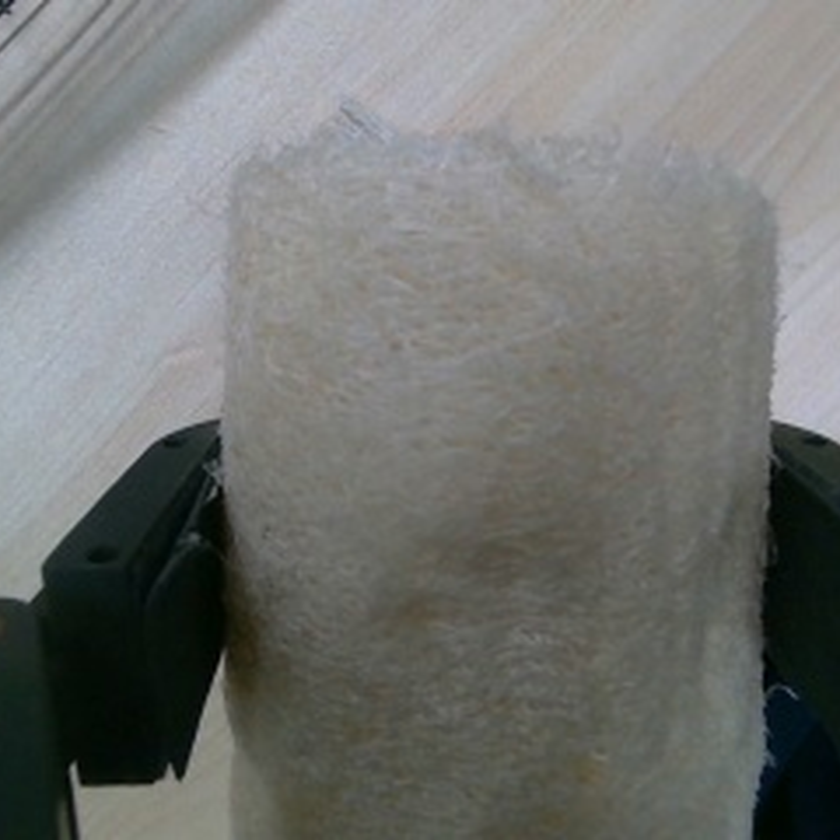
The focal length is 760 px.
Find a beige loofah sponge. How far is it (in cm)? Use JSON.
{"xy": [502, 295], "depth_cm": 6.5}
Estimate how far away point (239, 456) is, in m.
0.076
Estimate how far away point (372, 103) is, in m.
0.151
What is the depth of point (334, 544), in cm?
7.1
